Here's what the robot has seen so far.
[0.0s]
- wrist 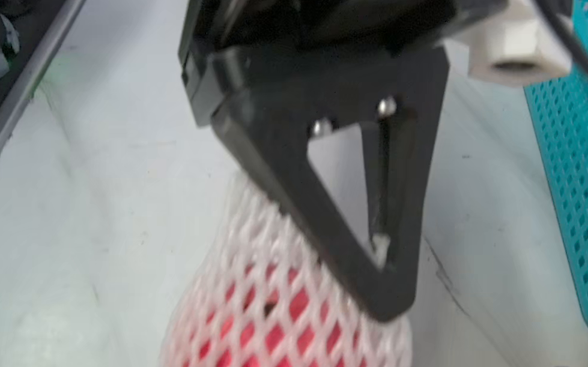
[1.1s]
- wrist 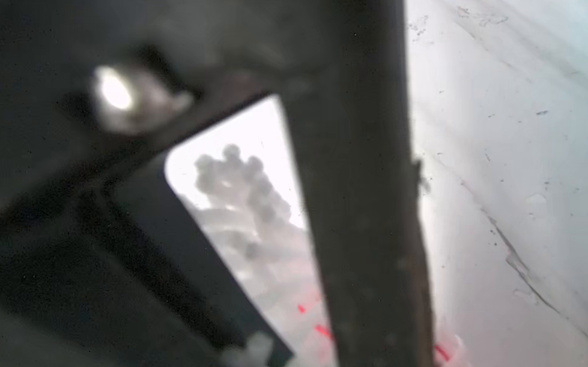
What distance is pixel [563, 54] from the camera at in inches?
10.4
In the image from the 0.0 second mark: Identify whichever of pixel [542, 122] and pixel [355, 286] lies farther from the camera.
pixel [542, 122]
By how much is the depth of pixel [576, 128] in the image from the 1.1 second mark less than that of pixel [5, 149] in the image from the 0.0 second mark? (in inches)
1.5
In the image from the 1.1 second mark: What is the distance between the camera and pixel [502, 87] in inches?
10.3
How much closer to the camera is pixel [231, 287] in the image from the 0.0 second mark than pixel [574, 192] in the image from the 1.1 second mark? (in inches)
3.2
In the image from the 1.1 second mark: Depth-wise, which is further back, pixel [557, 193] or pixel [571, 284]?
pixel [557, 193]
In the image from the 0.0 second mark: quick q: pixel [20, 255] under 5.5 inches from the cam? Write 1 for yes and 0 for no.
0
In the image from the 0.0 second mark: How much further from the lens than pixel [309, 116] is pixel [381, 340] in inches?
1.1
